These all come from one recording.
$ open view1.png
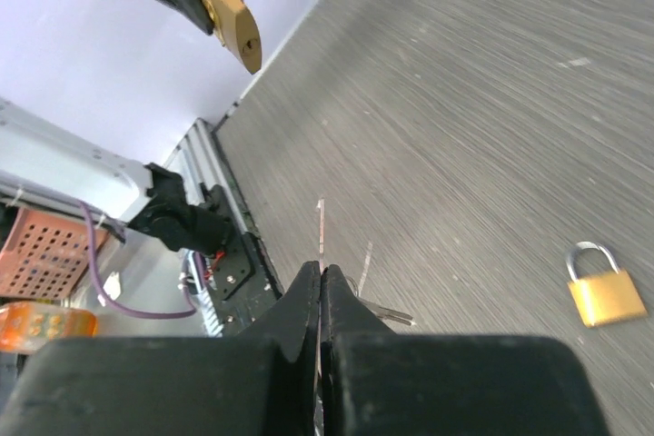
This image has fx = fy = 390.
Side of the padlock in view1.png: right.
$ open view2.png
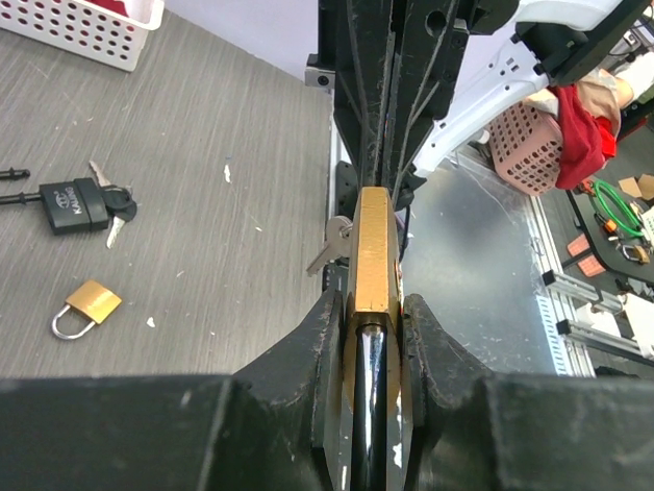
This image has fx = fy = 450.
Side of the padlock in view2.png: left.
